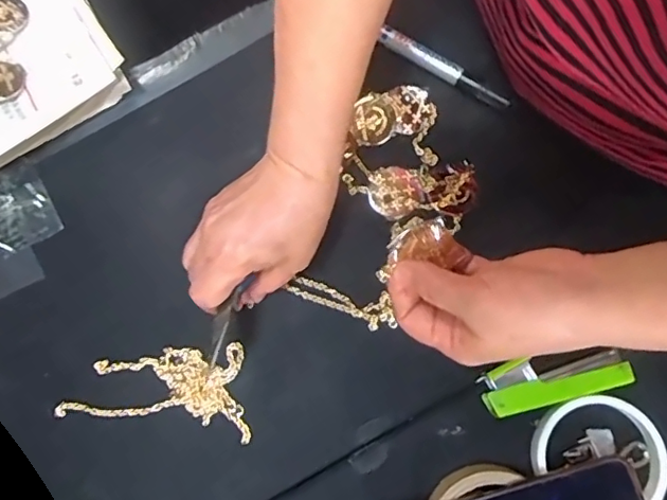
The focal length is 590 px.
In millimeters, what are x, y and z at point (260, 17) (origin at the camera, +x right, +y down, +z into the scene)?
(-62, -199, 506)

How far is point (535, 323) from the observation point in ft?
1.020

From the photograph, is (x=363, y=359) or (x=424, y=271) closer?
(x=424, y=271)

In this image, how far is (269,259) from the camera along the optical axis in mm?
384

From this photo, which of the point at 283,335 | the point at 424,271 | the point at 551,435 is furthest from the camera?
the point at 283,335

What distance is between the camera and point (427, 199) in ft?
1.509

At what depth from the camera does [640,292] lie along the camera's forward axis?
0.305 metres

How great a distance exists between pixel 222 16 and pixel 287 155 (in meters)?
0.205

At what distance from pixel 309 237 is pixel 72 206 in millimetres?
214

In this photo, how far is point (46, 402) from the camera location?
43.9cm

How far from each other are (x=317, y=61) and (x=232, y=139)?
0.556 feet

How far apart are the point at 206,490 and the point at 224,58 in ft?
1.126

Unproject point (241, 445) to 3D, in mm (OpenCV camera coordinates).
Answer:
(-66, 142, 428)

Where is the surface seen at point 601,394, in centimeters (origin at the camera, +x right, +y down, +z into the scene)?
(18.7, 10.0, 41.0)

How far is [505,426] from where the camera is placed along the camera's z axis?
41.7cm

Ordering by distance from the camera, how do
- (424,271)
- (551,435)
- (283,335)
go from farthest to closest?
(283,335)
(551,435)
(424,271)

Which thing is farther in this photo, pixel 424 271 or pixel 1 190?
pixel 1 190

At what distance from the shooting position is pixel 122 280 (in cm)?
46.6

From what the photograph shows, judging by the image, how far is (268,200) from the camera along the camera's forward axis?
14.84 inches

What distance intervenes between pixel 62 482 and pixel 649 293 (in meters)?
0.400

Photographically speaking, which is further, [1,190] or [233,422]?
[1,190]

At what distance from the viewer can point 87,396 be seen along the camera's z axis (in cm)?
43.9

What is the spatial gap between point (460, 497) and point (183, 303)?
241 mm
